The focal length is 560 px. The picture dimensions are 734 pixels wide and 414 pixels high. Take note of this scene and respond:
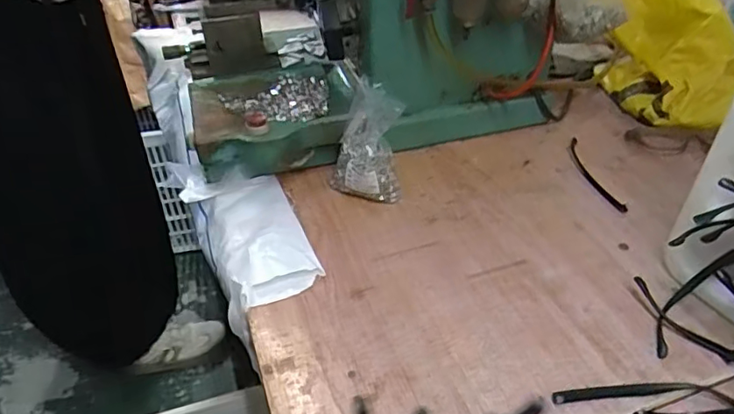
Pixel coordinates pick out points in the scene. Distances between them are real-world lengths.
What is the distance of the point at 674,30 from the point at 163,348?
1159mm

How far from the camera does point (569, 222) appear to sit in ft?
1.85

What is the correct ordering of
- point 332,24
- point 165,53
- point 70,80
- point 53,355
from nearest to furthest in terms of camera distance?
point 332,24 → point 165,53 → point 70,80 → point 53,355

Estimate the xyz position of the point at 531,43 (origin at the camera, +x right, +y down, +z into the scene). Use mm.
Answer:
(186, -185, 637)

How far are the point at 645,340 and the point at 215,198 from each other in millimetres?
431

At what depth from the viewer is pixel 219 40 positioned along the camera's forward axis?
716mm

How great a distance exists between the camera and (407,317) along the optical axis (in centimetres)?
47.1

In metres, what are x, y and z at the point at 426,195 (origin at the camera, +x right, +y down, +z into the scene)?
(0.064, -0.013, 0.606)

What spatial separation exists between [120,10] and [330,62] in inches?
48.72

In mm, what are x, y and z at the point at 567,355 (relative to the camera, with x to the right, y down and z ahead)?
(156, 116, 438)

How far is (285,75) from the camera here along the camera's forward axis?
2.269 feet

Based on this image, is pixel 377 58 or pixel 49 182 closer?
pixel 377 58

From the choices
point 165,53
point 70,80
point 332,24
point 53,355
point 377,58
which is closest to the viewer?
point 377,58

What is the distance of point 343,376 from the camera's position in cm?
42.9

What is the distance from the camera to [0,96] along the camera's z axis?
860mm

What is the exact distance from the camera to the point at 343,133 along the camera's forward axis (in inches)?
23.84

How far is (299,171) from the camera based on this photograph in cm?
64.7

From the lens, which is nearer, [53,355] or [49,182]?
[49,182]

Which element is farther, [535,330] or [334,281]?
[334,281]

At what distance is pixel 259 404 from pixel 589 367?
2.085 ft

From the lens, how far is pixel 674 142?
2.170ft

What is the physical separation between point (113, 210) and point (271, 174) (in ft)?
2.11

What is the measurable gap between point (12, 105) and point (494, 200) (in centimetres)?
75.7
